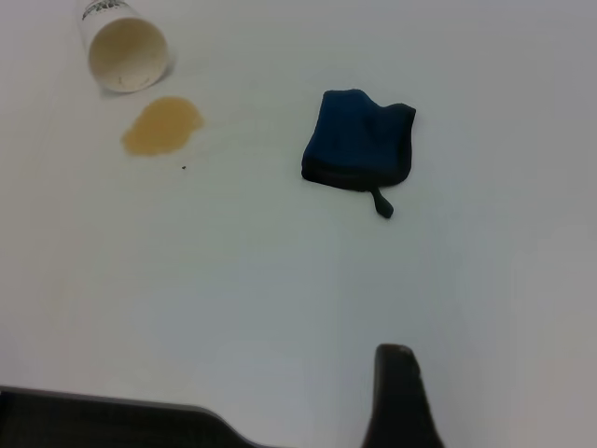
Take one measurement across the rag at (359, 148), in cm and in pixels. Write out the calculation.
Real size ≈ 10.5 cm
Edge pixels: (314, 133), (410, 166)
Size in pixels = √((410 - 314)² + (166 - 133)²) = 102 px
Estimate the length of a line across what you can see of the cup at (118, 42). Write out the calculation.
Real size ≈ 8.4 cm
Edge pixels: (85, 51), (161, 32)
Size in pixels = √((161 - 85)² + (51 - 32)²) = 78 px
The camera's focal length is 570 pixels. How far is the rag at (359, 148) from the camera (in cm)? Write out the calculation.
Depth = focal length · real size / size in pixels = 570 · 10.5 / 102 = 58.7 cm
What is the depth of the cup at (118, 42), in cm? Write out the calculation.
Depth = focal length · real size / size in pixels = 570 · 8.4 / 78 = 61.4 cm
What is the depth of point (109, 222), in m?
0.555
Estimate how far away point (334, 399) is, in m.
0.463
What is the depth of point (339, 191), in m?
0.571
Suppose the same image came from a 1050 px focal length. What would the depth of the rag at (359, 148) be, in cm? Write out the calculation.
Depth = focal length · real size / size in pixels = 1050 · 10.5 / 102 = 108.1 cm
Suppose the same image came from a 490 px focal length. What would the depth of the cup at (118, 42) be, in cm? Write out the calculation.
Depth = focal length · real size / size in pixels = 490 · 8.4 / 78 = 52.8 cm
